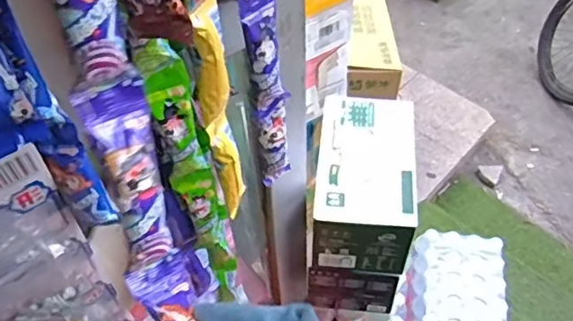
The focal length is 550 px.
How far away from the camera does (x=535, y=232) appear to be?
2122mm

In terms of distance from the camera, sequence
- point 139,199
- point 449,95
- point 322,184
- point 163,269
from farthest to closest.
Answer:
point 449,95 > point 322,184 > point 163,269 > point 139,199

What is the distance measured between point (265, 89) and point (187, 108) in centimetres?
8.5

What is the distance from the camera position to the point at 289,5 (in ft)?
2.00

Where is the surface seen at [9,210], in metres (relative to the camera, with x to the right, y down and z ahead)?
(-0.206, 0.039, 0.452)

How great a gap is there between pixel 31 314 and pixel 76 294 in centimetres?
5.0

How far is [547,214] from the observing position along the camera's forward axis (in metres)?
2.19

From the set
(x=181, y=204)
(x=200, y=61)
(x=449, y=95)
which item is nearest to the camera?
(x=200, y=61)

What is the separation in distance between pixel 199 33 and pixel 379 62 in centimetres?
141.7

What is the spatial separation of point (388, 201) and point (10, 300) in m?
0.53

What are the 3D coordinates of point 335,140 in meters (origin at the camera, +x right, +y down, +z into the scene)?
(0.088, -0.034, 0.957)

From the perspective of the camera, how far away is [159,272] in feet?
1.25

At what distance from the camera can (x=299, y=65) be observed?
682 mm

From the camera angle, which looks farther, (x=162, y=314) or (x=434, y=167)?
(x=434, y=167)

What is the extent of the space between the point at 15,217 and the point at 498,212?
202.8cm

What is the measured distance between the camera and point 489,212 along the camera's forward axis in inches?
85.09

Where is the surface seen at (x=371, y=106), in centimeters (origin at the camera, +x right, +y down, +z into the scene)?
(15.8, -9.9, 100.5)

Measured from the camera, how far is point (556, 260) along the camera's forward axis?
6.673 ft

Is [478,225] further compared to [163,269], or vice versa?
[478,225]

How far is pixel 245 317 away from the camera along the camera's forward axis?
0.36 metres

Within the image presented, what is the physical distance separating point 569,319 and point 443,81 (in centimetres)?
138.3

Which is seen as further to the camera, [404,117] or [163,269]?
[404,117]

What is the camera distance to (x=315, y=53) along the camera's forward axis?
4.063ft
